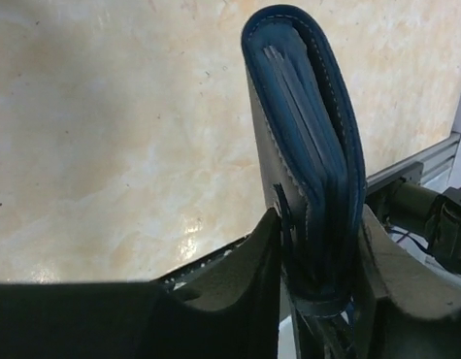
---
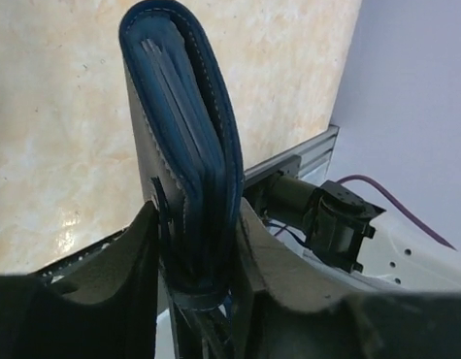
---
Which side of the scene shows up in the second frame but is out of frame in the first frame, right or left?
Right.
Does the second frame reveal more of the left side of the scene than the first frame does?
No.
